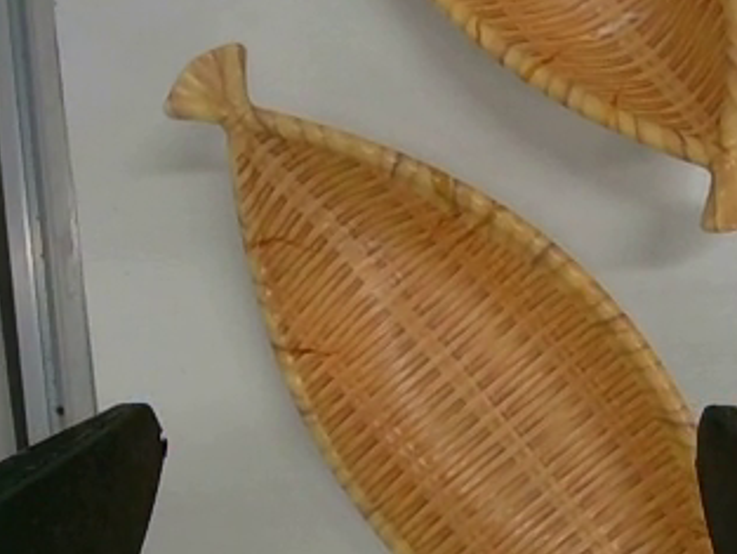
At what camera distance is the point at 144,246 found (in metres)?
0.354

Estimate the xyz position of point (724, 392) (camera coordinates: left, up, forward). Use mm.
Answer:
(-121, -39, 301)

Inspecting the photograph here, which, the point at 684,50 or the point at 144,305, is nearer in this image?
the point at 684,50

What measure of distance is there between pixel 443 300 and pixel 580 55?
0.304 feet

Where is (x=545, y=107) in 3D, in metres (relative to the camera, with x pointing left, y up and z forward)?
(-0.062, 0.059, 0.318)

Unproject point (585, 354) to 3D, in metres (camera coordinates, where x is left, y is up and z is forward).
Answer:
(-0.071, -0.026, 0.296)

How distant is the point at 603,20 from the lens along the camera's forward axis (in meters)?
0.305

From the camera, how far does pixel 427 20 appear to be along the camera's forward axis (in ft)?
1.080

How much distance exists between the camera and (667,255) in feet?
1.008

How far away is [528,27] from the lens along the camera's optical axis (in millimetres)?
298

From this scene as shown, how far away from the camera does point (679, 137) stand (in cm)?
26.1

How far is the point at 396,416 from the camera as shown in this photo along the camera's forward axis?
0.316 metres

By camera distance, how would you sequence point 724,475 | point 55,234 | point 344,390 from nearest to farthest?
point 724,475 < point 344,390 < point 55,234

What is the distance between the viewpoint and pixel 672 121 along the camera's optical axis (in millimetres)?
269

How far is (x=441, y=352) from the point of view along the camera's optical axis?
31.7 cm

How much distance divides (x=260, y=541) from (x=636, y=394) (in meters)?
0.149

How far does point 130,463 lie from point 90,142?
245 mm

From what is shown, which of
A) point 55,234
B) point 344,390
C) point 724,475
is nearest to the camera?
point 724,475

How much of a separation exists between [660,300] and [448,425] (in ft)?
0.277

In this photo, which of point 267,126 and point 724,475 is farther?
point 267,126

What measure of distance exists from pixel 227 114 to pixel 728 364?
0.601 ft

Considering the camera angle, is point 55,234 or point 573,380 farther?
point 55,234

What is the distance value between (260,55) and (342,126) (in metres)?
0.041
